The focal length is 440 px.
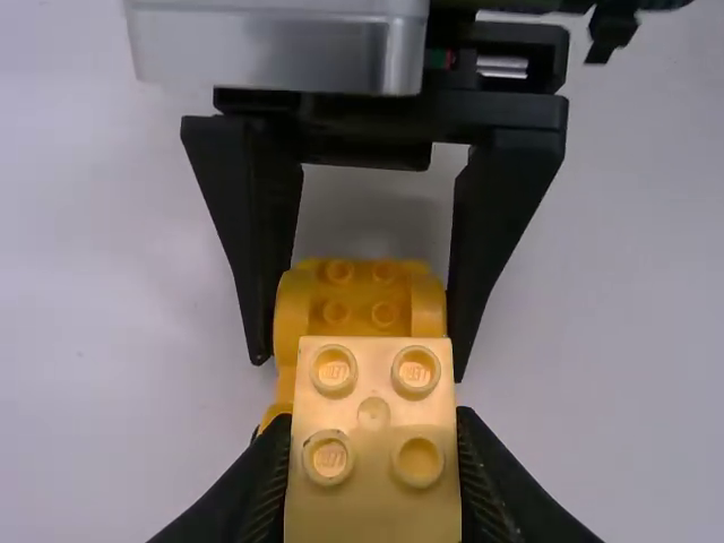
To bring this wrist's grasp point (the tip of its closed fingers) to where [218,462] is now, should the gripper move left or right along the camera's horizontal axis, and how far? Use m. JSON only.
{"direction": "left", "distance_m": 0.052}

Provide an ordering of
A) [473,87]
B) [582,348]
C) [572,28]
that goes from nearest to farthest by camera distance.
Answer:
[473,87]
[582,348]
[572,28]

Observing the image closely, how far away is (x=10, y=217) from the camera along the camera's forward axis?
0.195m

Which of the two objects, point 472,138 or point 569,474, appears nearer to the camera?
point 472,138

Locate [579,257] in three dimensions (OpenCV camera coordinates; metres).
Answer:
(0.089, -0.008, 0.188)

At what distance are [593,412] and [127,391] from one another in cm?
16.8

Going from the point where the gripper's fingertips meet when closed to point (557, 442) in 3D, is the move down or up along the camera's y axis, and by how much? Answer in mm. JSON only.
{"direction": "down", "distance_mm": 23}

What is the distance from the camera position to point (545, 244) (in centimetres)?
19.1

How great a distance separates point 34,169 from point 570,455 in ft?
0.859

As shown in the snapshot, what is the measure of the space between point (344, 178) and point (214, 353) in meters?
0.098

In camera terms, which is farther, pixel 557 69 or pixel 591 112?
pixel 591 112

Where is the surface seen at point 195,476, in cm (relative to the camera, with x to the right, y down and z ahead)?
(-5.8, 6.7, 14.5)

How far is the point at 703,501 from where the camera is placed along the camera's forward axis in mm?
143

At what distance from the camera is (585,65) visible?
0.251 m

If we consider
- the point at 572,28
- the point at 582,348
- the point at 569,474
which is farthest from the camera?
the point at 572,28

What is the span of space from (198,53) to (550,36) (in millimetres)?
86

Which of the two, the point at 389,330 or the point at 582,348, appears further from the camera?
the point at 582,348

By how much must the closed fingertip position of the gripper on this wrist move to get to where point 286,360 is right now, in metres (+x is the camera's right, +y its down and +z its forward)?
(-0.028, -0.007, 0.047)

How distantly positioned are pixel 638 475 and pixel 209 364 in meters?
0.155

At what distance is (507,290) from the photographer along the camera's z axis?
18.1 cm

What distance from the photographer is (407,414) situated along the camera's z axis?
84 mm

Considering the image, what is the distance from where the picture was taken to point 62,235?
19.1 centimetres

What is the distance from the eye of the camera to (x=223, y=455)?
0.487 feet

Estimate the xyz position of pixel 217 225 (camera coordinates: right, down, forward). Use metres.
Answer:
(-0.045, -0.015, 0.128)

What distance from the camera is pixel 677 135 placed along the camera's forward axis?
226mm

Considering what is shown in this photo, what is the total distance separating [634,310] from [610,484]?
6.9 cm

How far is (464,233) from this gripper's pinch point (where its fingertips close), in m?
0.062
